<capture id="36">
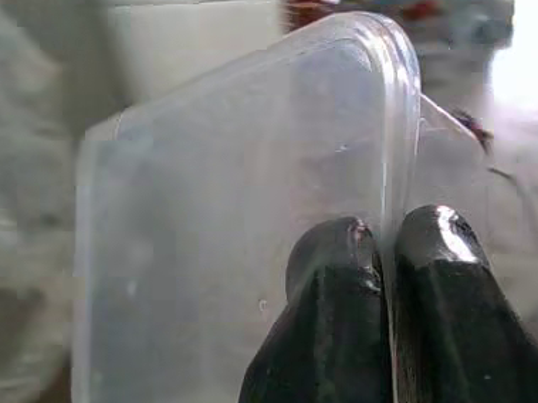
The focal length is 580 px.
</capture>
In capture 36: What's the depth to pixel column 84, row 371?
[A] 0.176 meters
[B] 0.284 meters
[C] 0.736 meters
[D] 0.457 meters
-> [A]
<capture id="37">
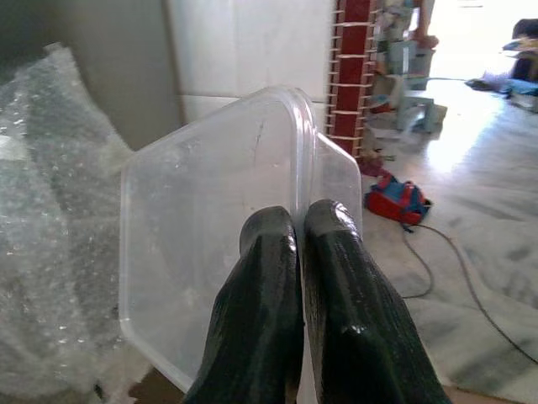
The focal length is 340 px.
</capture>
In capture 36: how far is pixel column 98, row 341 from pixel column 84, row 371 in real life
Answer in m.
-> 0.009 meters
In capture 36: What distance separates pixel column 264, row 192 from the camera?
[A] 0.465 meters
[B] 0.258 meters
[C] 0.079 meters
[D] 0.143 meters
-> [D]
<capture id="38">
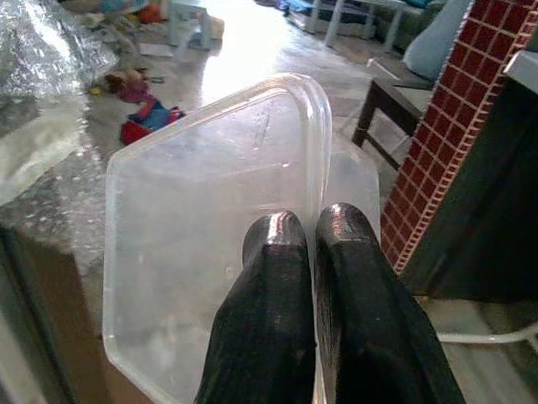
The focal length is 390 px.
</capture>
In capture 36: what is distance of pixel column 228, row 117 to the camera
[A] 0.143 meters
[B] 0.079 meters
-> [A]
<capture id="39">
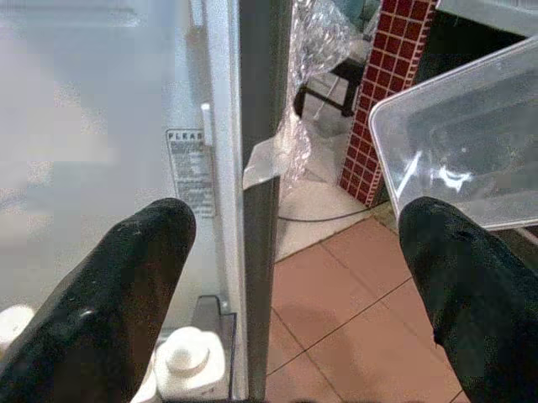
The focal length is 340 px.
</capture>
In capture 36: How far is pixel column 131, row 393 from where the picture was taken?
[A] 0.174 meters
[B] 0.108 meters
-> [A]
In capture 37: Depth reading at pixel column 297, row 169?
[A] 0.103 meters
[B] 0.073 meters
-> [A]
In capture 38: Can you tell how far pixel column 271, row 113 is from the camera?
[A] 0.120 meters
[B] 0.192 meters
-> [A]
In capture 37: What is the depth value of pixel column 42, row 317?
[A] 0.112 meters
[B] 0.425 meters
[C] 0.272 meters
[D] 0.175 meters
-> [C]
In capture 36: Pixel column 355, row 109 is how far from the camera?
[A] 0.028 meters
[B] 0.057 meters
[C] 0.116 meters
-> [C]
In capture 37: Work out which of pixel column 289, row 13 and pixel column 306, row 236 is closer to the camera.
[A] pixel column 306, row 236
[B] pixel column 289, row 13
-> [A]
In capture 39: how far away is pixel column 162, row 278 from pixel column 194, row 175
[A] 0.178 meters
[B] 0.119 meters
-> [A]
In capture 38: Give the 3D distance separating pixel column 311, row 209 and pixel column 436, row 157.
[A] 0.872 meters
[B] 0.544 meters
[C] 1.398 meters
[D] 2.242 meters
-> [A]
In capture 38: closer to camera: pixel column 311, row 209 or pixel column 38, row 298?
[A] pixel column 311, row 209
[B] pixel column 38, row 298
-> [A]
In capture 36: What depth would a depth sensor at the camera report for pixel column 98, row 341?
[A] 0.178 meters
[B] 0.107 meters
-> [A]
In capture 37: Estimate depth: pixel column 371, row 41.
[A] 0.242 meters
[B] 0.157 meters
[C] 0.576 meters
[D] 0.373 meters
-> [C]
